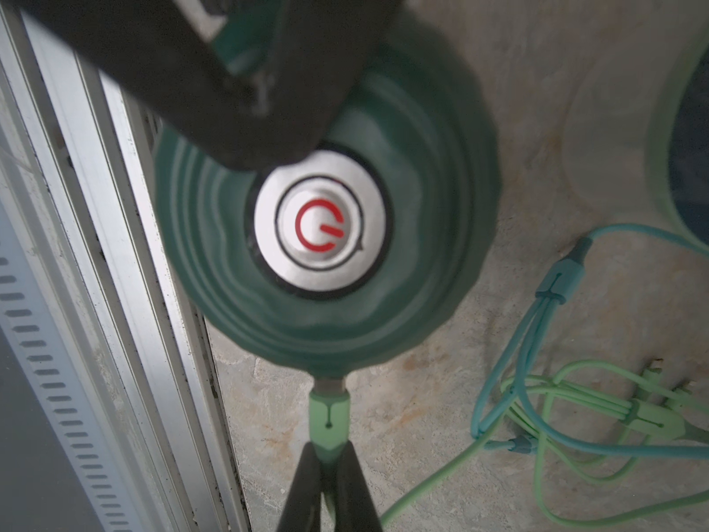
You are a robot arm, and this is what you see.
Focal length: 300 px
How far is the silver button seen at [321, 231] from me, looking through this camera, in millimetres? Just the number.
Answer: 58
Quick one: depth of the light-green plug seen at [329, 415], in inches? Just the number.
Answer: 3.1
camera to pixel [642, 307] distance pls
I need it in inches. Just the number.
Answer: 7.7
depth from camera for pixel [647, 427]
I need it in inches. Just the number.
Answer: 8.7
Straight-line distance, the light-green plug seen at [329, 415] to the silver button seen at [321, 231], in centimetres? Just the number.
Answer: 4.9
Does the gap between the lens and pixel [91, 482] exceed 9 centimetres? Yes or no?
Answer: Yes
